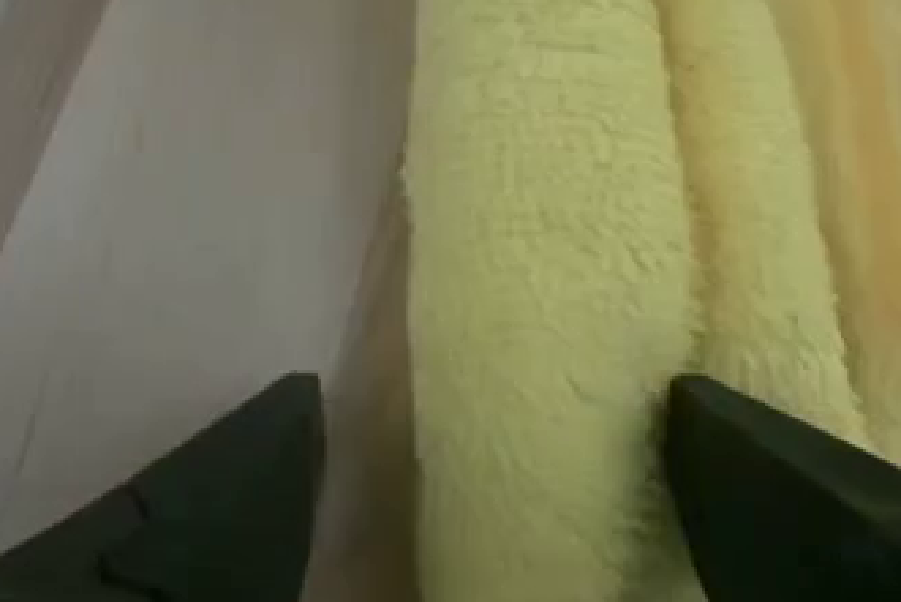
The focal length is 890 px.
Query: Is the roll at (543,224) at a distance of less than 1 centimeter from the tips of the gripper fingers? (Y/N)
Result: N
